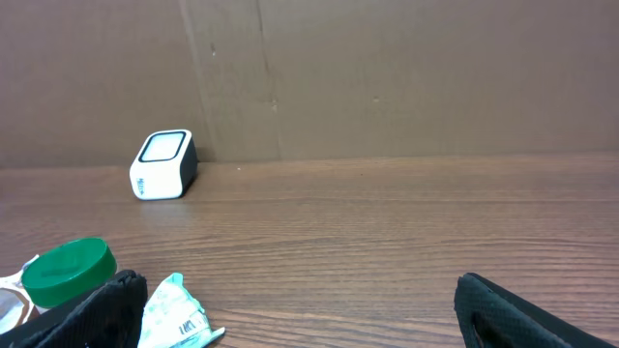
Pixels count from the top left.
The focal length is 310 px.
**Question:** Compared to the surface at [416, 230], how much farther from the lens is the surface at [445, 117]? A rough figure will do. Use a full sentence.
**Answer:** From the camera, the surface at [445, 117] is more distant than the surface at [416, 230] by 166 mm.

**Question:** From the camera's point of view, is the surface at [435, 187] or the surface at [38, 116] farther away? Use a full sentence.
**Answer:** Seen from the camera, of the surface at [38, 116] and the surface at [435, 187] the further one is the surface at [38, 116].

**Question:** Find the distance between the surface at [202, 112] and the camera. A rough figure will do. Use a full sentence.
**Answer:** The depth of the surface at [202, 112] is 645 mm.

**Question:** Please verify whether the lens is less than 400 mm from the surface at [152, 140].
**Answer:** no

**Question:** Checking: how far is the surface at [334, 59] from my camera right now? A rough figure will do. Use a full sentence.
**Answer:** From the lens, the surface at [334, 59] is about 561 mm away.

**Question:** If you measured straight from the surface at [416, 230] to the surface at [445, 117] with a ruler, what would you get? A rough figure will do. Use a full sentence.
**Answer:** The real-world distance between the surface at [416, 230] and the surface at [445, 117] is approximately 267 mm.

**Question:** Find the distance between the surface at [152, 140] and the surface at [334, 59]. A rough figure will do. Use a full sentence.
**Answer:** The vector from the surface at [152, 140] to the surface at [334, 59] has a length of 369 mm.

